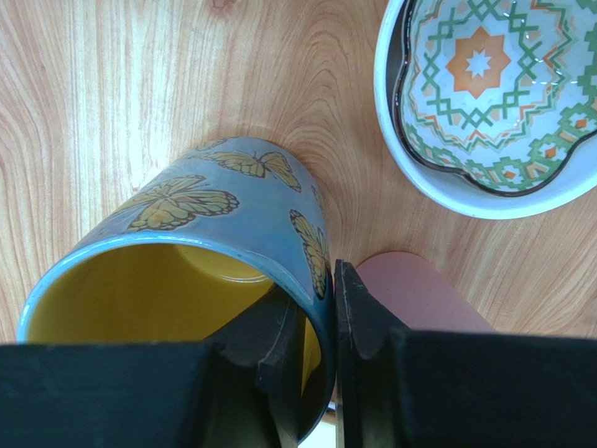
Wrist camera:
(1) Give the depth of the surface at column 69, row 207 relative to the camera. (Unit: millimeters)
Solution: 211 millimetres
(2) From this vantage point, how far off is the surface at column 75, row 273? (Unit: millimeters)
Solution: 115 millimetres
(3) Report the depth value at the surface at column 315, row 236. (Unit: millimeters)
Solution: 134 millimetres
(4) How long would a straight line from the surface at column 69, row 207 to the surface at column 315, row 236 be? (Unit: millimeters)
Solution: 146 millimetres
